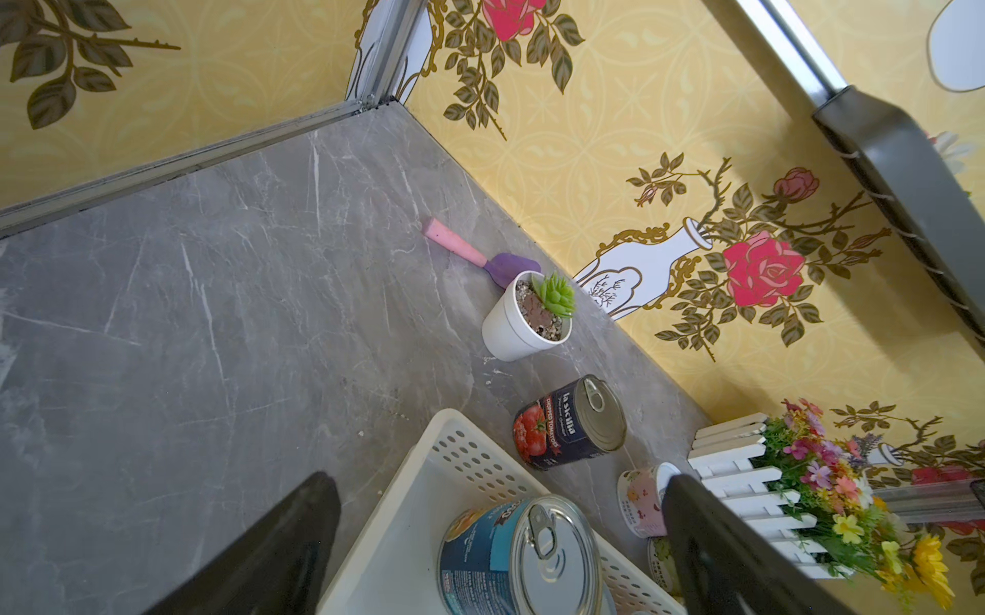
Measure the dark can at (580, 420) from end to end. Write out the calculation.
Real size ≈ 12.5 cm
Endpoints: (515, 444), (621, 405)
Size in pixels = sqrt((621 - 515)^2 + (444 - 405)^2) = 113 px
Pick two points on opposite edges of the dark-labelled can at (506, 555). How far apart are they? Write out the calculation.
Real size ≈ 13.0 cm
Endpoints: (439, 555), (598, 555)
Size in pixels = 598 - 439 = 159 px
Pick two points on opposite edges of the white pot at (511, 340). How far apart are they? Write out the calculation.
Real size ≈ 7.4 cm
Endpoints: (503, 293), (539, 350)
Size in pixels = sqrt((539 - 503)^2 + (350 - 293)^2) = 67 px
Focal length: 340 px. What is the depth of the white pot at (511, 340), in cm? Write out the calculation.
Depth = focal length * real size / size in pixels = 340 * 7.4 / 67 = 37.6 cm
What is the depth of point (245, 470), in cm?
25.7
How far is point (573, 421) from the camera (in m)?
0.34
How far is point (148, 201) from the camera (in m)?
0.30
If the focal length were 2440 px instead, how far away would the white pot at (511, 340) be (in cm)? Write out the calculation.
Depth = focal length * real size / size in pixels = 2440 * 7.4 / 67 = 269.5 cm
